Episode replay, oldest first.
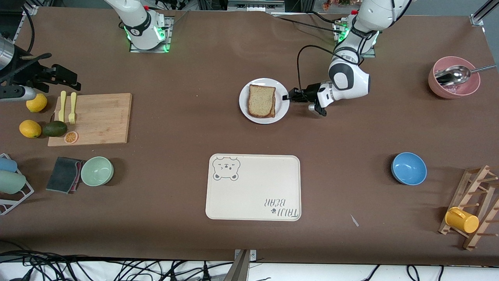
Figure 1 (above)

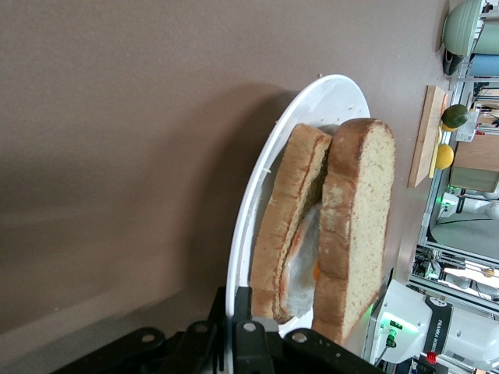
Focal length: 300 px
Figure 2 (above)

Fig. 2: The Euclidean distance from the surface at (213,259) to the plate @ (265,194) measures 4.6 cm.
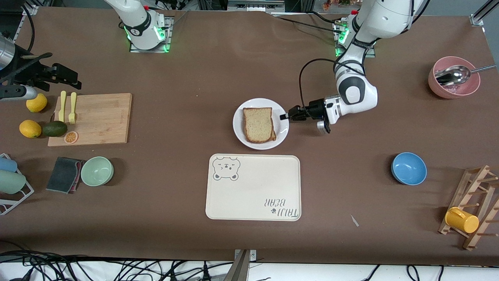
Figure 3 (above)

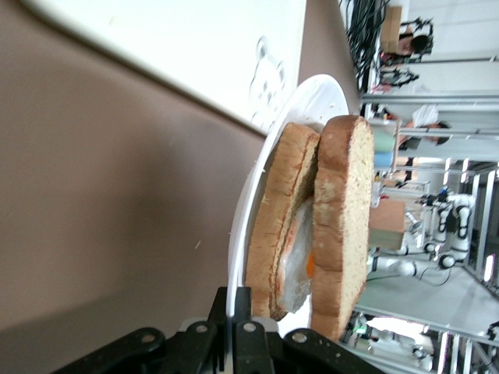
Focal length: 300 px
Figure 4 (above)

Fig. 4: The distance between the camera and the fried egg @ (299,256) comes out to 18.0 cm.
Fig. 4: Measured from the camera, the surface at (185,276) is 25.8 cm away.
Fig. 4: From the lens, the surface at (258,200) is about 16.9 cm away.
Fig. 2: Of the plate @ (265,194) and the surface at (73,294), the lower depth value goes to the surface at (73,294).
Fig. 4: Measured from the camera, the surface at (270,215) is 16.5 cm away.
